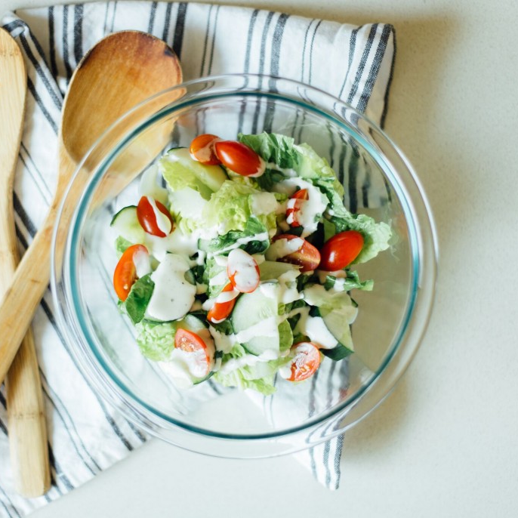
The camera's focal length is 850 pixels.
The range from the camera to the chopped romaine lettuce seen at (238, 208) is 49.1 centimeters.
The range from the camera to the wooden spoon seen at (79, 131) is 56.1 centimeters.
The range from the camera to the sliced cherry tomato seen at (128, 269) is 51.8 centimeters.
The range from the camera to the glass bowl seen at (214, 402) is 58.2 centimeters.
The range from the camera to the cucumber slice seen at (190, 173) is 51.7 centimeters.
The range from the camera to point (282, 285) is 49.2 centimeters.
